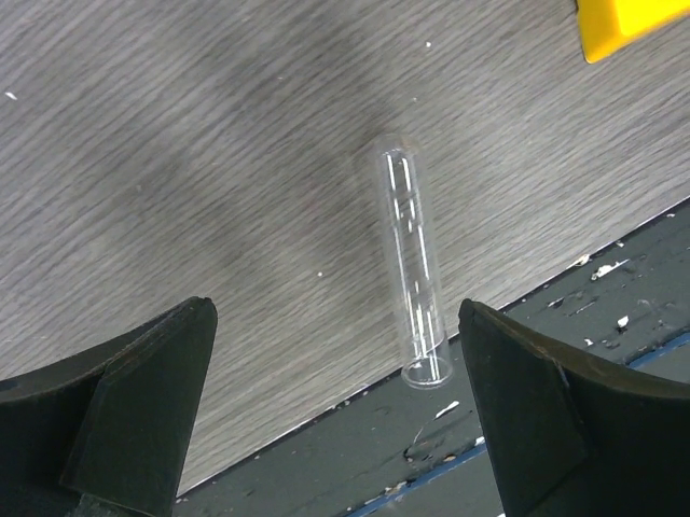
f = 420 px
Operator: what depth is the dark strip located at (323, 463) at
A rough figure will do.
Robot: ~21 cm
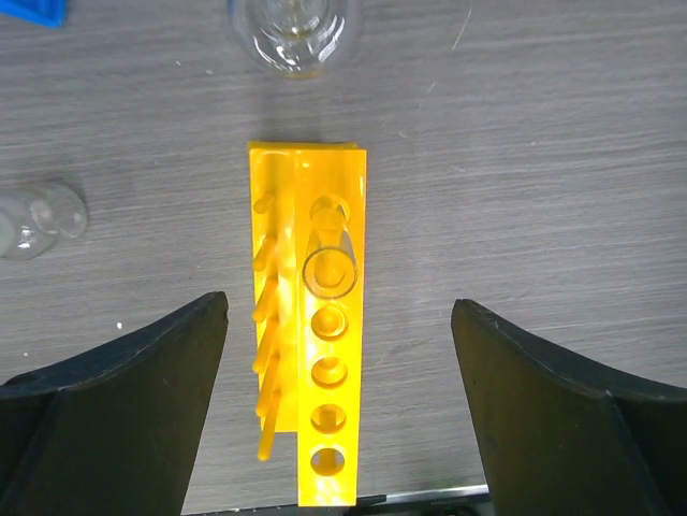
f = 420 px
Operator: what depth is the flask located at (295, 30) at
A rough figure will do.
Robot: ~23 cm
